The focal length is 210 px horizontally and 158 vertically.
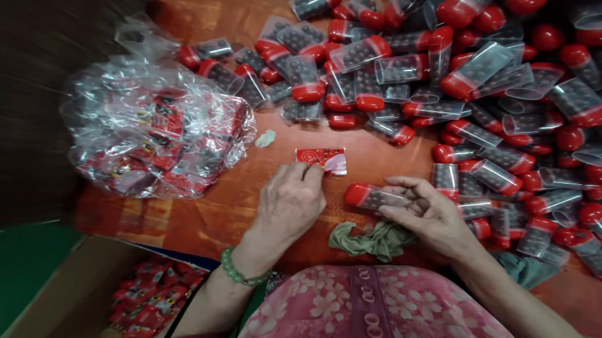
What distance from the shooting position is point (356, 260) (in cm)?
29.5

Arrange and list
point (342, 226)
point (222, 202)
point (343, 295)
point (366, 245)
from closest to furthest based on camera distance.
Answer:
point (343, 295) < point (366, 245) < point (342, 226) < point (222, 202)

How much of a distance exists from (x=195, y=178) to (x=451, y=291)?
0.355 metres

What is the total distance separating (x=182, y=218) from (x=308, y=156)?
0.688 ft

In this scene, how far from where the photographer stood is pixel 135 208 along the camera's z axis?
0.337 meters

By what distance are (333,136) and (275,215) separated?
0.162 m

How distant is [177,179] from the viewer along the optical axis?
0.312 meters

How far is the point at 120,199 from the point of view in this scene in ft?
1.124

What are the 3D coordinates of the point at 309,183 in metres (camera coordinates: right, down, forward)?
(0.010, 0.021, 0.226)

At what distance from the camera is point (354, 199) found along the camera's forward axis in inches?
9.25

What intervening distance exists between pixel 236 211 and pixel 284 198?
0.413ft

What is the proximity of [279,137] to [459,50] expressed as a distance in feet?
0.857

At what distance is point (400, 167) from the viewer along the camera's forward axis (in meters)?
0.287

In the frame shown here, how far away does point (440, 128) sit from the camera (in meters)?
0.270

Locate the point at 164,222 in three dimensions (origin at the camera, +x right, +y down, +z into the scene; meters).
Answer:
(-0.187, 0.099, 0.331)

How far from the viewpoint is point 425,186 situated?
213mm

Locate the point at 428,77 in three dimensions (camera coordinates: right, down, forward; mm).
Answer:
(150, -143, 225)

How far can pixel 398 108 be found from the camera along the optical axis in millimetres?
272

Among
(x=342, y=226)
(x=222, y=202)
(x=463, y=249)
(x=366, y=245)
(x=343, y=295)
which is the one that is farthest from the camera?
(x=222, y=202)

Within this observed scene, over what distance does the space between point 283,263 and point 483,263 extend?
24.8 centimetres

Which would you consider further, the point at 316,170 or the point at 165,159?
the point at 165,159

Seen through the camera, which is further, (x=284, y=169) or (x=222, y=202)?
(x=222, y=202)

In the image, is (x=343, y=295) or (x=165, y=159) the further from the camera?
(x=165, y=159)
